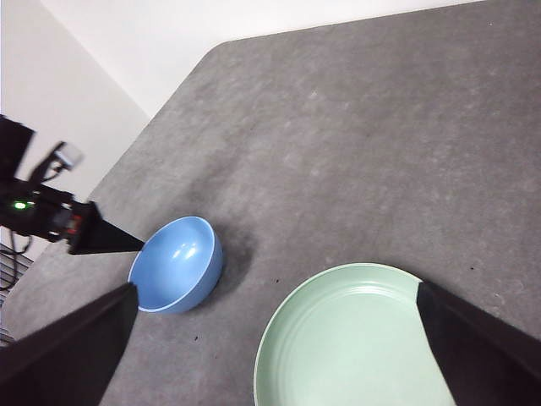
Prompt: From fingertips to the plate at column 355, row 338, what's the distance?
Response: Estimated at 0.282 m.

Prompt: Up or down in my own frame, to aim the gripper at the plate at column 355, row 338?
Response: Go down.

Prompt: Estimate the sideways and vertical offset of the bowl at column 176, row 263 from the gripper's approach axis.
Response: Move the gripper 0.143 m to the left and 0.205 m down.

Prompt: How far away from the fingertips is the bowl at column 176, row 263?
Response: It's 0.445 m.

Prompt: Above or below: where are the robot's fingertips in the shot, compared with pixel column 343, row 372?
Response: In the shot, the robot's fingertips are above pixel column 343, row 372.

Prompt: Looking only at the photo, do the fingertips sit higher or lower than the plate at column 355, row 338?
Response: The fingertips are higher in the photo.

